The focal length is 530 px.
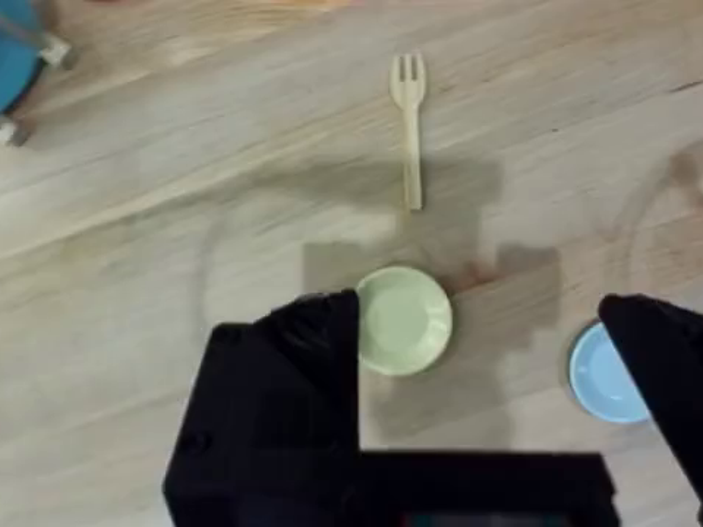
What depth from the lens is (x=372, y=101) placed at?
0.40 meters

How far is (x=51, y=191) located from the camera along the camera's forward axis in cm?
41.1

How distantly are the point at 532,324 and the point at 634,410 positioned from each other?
0.10 m

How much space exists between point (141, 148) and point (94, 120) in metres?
0.04

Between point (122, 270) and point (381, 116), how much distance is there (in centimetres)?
22.9

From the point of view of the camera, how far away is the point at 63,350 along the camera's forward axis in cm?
41.5

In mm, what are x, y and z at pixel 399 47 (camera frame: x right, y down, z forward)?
(35, -160, 396)

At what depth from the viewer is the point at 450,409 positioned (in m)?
0.41

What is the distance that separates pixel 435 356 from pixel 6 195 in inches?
13.69

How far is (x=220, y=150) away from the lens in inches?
15.92

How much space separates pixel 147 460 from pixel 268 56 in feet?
1.06

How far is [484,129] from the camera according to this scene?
39.6 cm

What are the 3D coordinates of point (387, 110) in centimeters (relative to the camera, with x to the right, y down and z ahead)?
(2.7, -11.4, 39.8)

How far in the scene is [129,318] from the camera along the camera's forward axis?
16.22 inches

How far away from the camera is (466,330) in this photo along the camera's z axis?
1.319 ft

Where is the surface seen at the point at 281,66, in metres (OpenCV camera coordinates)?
(-0.052, -0.147, 0.400)

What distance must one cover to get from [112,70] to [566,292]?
380mm

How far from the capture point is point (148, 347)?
41.2cm
